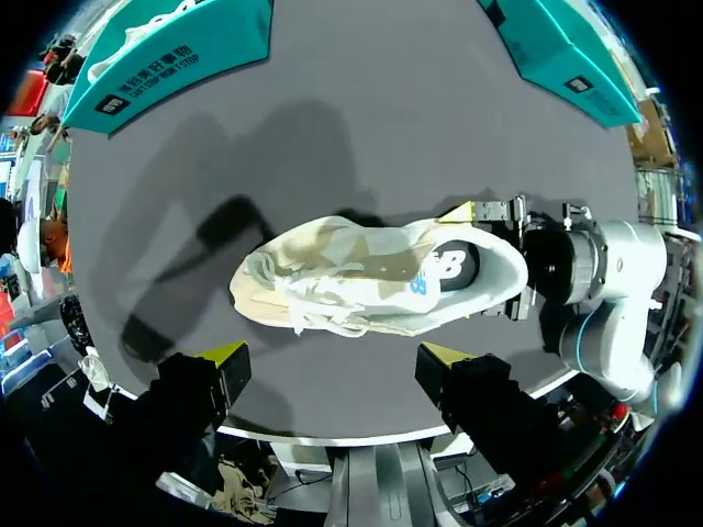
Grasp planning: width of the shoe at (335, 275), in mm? 85 millimeters
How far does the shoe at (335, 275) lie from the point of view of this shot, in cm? 17.9 centimeters
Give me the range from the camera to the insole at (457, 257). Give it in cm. 22.1 centimeters
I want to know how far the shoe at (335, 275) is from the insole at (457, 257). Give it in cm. 13.2 centimeters
